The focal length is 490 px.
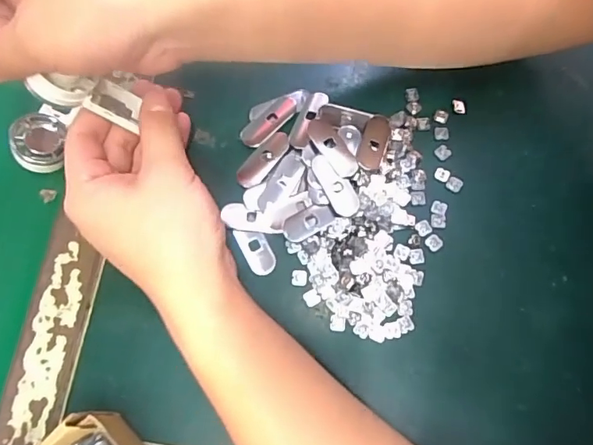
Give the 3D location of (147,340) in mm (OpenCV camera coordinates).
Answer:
(-101, 80, 335)

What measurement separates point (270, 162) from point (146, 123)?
9.8 cm

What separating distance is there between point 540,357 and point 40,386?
0.325 metres

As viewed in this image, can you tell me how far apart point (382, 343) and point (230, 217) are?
0.450ft

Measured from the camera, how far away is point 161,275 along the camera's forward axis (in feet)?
0.912

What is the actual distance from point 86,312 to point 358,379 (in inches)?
7.49

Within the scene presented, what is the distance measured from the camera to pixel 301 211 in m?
0.349

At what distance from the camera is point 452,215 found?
34.7 cm

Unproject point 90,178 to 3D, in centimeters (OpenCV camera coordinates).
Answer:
(-12.0, -2.6, 28.9)

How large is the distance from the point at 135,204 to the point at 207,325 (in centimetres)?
7.8

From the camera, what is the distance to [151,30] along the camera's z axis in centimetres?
25.3

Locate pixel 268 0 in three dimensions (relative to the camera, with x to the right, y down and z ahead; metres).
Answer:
(-0.015, -0.120, 0.265)

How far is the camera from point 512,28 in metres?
0.306

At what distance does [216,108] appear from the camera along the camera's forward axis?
387 millimetres

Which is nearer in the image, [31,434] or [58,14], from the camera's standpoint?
[58,14]

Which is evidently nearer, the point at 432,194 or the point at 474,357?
the point at 474,357

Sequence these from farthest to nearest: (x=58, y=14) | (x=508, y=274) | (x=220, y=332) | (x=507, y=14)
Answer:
(x=508, y=274) > (x=507, y=14) > (x=220, y=332) > (x=58, y=14)

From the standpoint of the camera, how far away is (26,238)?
0.469m

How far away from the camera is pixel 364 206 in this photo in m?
0.348

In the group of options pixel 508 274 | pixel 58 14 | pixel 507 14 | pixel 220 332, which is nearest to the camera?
pixel 58 14

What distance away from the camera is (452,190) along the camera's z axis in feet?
1.159

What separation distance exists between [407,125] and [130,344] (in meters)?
0.253
